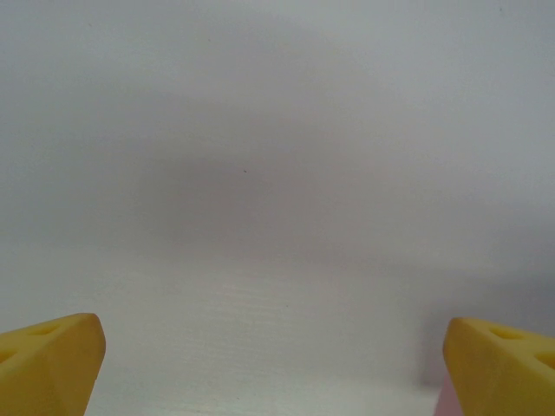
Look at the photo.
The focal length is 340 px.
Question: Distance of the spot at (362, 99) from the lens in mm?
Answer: Roughly 257 mm

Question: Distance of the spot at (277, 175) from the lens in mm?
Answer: Roughly 227 mm

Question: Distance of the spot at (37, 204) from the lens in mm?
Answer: Roughly 185 mm

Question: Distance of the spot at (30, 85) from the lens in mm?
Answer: Roughly 196 mm

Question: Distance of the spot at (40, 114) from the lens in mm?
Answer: Roughly 194 mm

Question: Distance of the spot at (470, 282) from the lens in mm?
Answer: Roughly 253 mm

